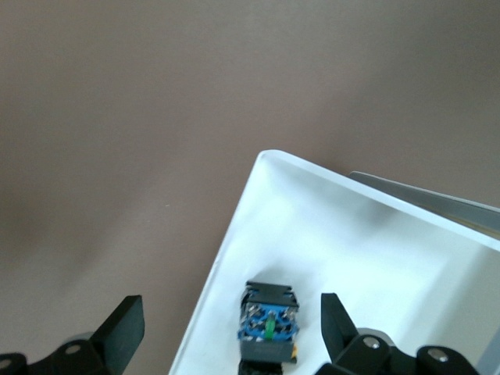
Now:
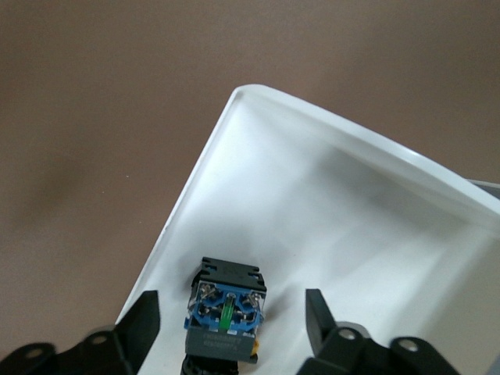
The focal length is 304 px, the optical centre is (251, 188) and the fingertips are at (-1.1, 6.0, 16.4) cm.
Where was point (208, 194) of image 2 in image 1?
[247, 233]
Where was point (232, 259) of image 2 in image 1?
[270, 281]
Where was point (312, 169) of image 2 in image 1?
[325, 209]
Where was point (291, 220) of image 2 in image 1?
[314, 248]
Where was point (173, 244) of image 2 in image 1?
[223, 274]
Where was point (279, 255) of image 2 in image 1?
[306, 275]
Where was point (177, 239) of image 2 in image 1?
[226, 270]
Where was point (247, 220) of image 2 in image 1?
[279, 250]
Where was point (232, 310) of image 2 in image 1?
[274, 323]
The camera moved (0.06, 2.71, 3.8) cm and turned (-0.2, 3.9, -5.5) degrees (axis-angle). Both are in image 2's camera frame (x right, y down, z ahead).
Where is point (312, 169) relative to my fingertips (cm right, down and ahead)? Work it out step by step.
In image 1: (325, 209)
Lens distortion: small
With the camera's turn undone = (325, 209) rotated by (0.2, -3.9, 5.5) degrees = (301, 214)
Disparity in y = 214 − 169 = 45 px
Pixels from centre = 214 − 188 = 26 px
Depth = (focal length × move down − pixels from centre × move ahead) / disparity = (304 × 2.71 − 26 × 3.8) / 45 = (823.84 − 98.8) / 45 = 725.04 / 45 = 16.1 cm
Right of the camera = (x − centre x) × depth / focal length = (312 − 251) × 16.1 / 304 = 3.2 cm
Down from the camera = (y − centre y) × depth / focal length = (169 − 188) × 16.1 / 304 = -1.0 cm
Offset = (right, down, depth) − fingertips = (3.2, -1.0, 16.1) − (-1.1, 6.0, 16.4) = (4.3, -7.0, -0.3) cm
Between the fingers? no
